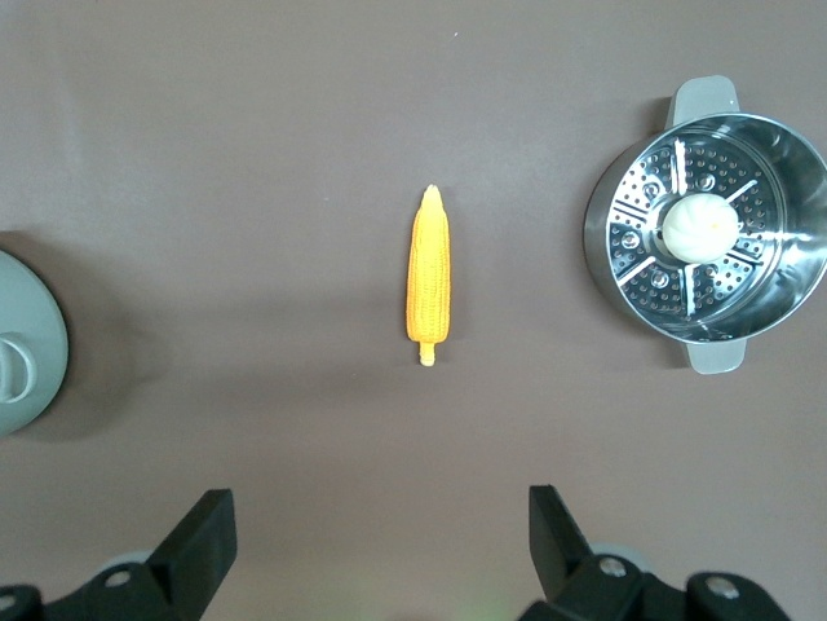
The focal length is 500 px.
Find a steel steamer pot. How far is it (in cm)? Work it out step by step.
Location: (704, 233)
Endpoints: (624, 154), (805, 298)
Apparent span = √((805 − 624)² + (298 − 154)²) = 231 px
Actual span ≈ 25.0 cm
Depth = focal length × actual span / apparent span = 500 × 25.0 / 231 = 54.1 cm
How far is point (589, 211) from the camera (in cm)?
57.4
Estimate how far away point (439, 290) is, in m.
0.569
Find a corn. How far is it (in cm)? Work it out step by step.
Location: (429, 265)
Endpoints: (425, 365), (433, 185)
Apparent span = √((433 − 425)² + (365 − 185)²) = 180 px
Actual span ≈ 20.9 cm
Depth = focal length × actual span / apparent span = 500 × 20.9 / 180 = 58.1 cm
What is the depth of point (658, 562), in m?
0.662
